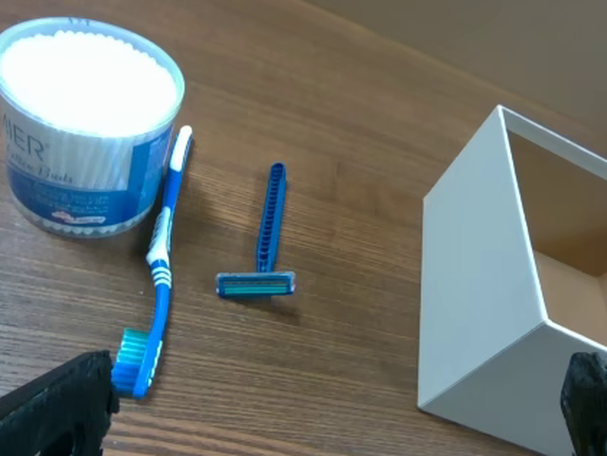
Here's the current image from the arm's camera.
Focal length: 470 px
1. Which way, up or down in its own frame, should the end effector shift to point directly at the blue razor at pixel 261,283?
Down
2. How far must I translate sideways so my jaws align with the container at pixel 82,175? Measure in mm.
119 mm to the left
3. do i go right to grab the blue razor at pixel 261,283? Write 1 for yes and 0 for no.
0
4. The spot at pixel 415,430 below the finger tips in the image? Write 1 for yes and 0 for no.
1
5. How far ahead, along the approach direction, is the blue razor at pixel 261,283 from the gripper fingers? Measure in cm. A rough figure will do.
Around 14 cm
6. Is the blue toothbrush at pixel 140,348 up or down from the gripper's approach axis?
Down
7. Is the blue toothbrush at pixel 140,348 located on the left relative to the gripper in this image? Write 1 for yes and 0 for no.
1
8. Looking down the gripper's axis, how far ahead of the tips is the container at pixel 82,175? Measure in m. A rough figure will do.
Around 0.13 m
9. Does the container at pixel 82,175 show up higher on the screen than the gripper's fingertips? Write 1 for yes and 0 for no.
1
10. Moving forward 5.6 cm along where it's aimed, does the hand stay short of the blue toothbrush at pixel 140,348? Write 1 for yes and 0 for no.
1
